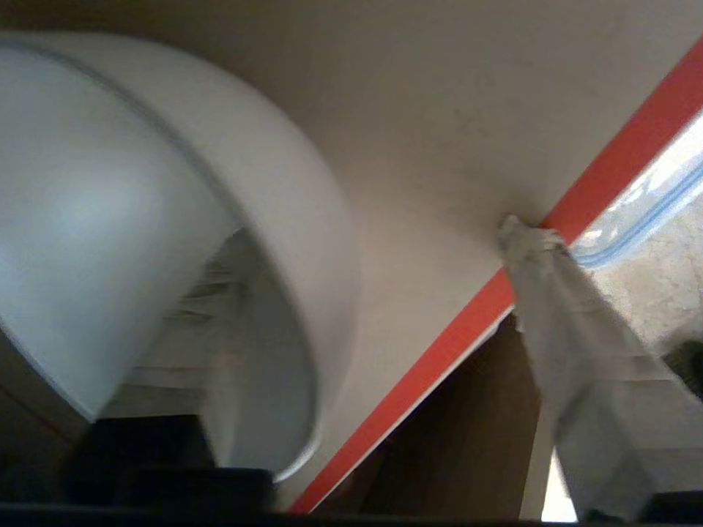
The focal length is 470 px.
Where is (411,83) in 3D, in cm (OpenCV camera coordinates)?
(1.4, -4.3, 11.4)

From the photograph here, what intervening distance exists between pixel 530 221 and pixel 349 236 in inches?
1.87

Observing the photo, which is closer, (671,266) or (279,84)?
(279,84)

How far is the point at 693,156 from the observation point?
264 millimetres

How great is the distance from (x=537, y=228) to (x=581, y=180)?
16 millimetres

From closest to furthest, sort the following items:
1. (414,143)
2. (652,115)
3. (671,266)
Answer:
(652,115) < (414,143) < (671,266)

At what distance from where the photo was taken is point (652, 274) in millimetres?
600

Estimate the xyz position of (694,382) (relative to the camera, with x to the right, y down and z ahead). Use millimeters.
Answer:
(416, 144, 567)

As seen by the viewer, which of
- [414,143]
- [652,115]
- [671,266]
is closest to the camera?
[652,115]

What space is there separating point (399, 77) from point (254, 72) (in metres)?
0.042

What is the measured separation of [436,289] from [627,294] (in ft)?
1.946

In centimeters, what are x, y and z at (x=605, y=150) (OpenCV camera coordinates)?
(5.6, -2.5, 10.5)

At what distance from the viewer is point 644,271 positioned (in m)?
0.603

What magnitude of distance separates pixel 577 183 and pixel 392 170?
0.151 ft

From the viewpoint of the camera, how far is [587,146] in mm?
106

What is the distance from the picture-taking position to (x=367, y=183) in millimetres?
134

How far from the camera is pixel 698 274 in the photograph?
1.882 ft

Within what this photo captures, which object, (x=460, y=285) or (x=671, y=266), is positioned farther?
(x=671, y=266)

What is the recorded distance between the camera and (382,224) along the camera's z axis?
0.139m

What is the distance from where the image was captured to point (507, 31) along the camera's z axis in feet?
0.328

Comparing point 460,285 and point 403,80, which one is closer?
point 403,80

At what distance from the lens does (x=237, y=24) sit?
0.125 m

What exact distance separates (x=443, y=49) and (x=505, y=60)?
0.046ft
